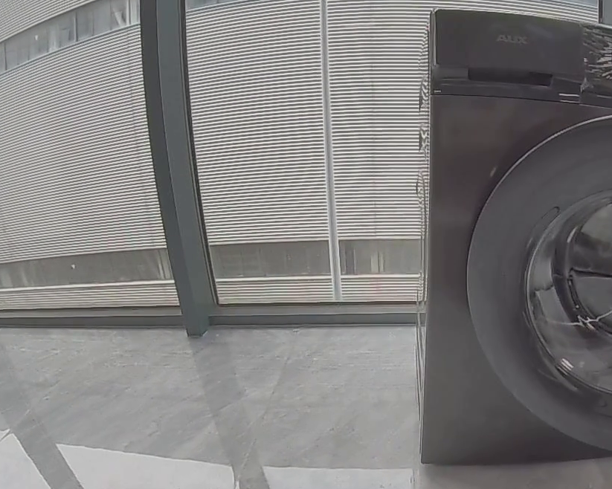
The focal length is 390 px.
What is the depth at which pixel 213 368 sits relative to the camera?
1.189m

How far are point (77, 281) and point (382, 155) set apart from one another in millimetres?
1409

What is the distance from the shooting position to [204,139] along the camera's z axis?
4.524 ft

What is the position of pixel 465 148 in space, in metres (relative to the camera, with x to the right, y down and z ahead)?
(0.217, -0.141, 0.507)

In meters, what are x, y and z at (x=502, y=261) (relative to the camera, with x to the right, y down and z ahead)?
(0.276, 0.018, 0.502)

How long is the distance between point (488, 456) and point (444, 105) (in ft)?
2.186

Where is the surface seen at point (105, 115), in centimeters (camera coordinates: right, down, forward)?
(-75.8, -49.2, 140.8)

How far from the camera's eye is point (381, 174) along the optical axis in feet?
4.212

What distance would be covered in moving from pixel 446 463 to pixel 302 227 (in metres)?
0.931

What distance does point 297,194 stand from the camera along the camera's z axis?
1.366 m

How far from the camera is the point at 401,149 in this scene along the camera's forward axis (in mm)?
1246

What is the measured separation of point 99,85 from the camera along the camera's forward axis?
1.378 meters

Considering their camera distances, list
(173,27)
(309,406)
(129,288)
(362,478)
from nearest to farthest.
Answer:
(362,478) → (309,406) → (173,27) → (129,288)

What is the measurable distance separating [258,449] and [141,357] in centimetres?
67.3

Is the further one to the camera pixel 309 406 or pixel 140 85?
pixel 140 85

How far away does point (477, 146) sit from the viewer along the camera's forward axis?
502 mm

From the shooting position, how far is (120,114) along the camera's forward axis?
139.5cm

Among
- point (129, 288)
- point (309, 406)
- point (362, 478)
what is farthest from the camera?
point (129, 288)

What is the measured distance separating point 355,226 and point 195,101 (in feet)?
2.326

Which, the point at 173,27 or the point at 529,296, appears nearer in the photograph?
the point at 529,296

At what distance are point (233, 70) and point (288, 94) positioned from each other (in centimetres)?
20.7

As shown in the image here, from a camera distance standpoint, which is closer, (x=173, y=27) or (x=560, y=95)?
(x=560, y=95)

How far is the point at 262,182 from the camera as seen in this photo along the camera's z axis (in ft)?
4.524
